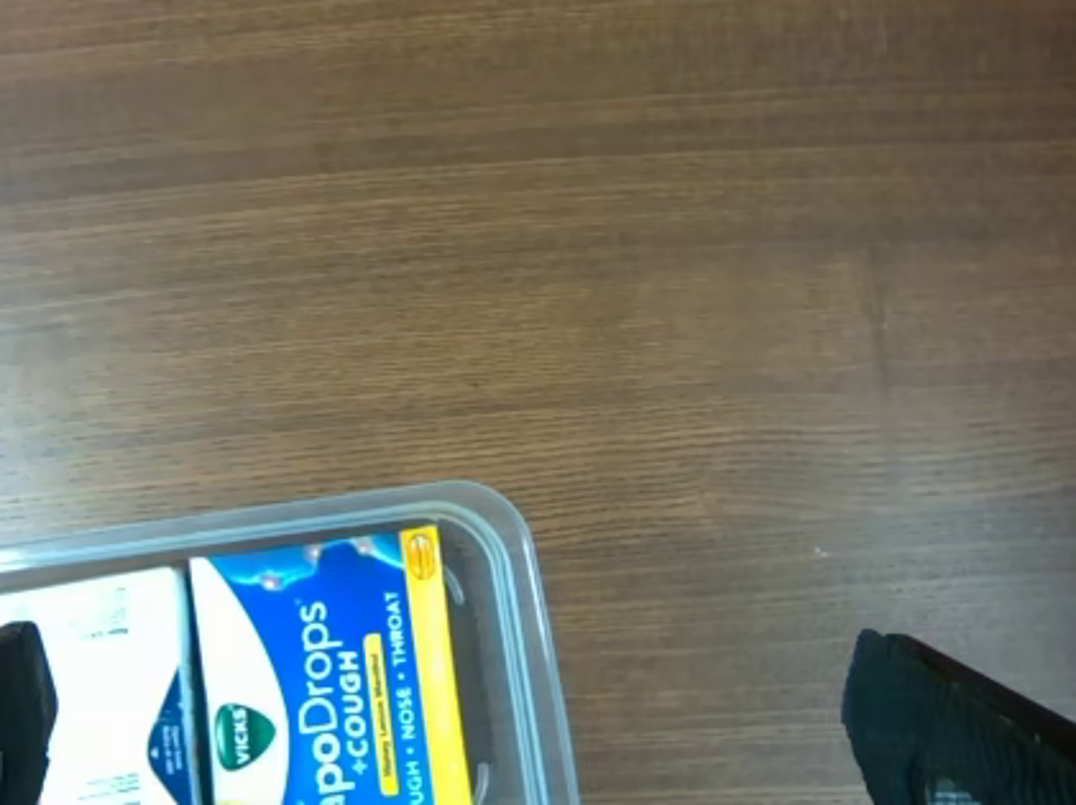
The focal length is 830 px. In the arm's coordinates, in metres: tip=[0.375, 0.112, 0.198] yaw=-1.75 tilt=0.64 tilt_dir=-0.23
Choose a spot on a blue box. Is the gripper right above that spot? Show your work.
Blue box: pixel (310, 688)
Going straight down, the gripper lands at: (448, 586)
Gap right in the picture ≈ -0.042 m
Gap up in the picture ≈ -0.031 m
Picture right, in the arm's axes = (cos(yaw), sin(yaw)) = (cos(-1.75), sin(-1.75)) = (-0.178, -0.984)
Picture up, in the arm's axes = (-sin(yaw), cos(yaw)) = (0.984, -0.178)
Move = gap right × picture right + gap up × picture up = -0.042 × (-0.178, -0.984) + (-0.031) × (0.984, -0.178) = (-0.023, 0.047) m
New position = tip + move = (0.375, 0.112) + (-0.023, 0.047) = (0.352, 0.159) m
Length of the move = √((-0.023)² + 0.047²) = 0.052 m
Lined up (within 0.02 m)? 0.052 ≥ 0.02, so no
